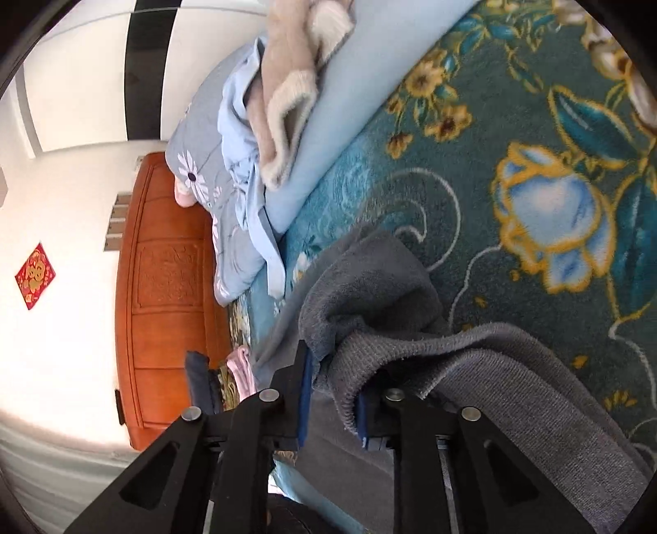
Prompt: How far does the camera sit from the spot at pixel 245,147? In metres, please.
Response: About 0.390 m.

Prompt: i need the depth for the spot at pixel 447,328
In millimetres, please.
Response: About 152 mm.

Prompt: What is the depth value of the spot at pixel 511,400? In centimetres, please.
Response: About 8.4 cm.

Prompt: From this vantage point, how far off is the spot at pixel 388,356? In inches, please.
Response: About 3.6 in.

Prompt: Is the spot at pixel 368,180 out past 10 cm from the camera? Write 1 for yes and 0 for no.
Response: 1

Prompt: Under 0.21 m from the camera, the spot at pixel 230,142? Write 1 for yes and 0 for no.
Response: 0

